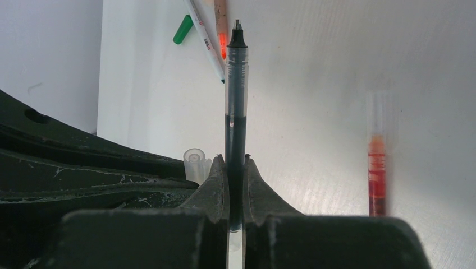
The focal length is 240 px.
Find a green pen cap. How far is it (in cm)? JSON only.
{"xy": [187, 22], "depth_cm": 28.9}
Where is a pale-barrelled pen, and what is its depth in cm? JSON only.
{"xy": [219, 19], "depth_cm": 24.7}
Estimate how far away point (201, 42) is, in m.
0.284
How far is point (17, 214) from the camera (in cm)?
8.9
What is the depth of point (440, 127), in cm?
13.3
